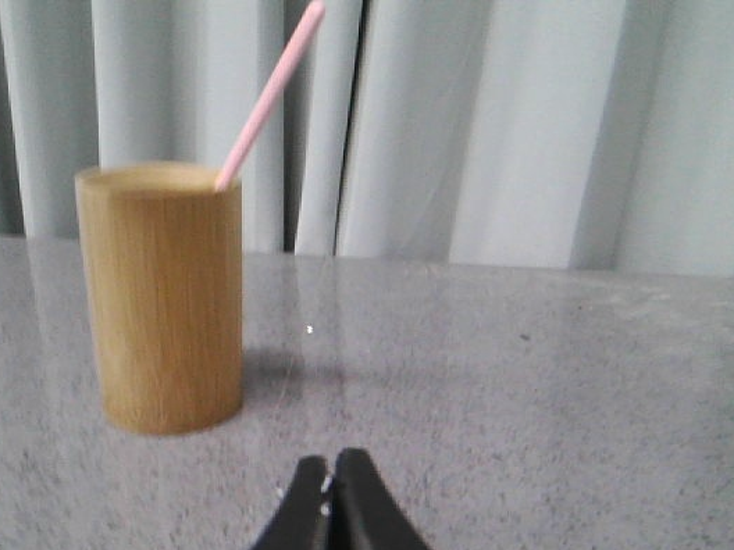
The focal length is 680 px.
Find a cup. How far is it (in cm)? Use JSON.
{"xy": [159, 235], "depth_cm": 32.7}
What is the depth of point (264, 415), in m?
0.392
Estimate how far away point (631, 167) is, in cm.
68.6
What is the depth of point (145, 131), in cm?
68.7
